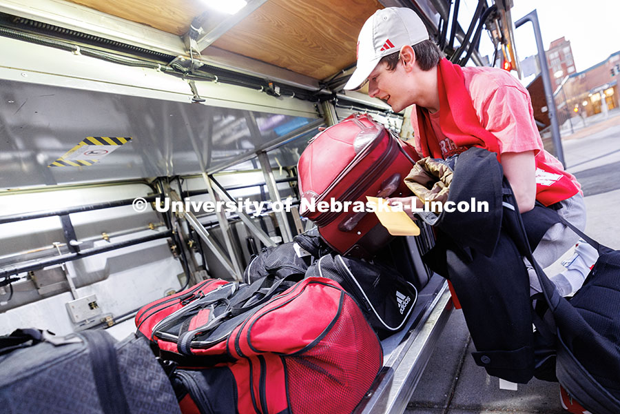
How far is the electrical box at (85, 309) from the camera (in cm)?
278.7
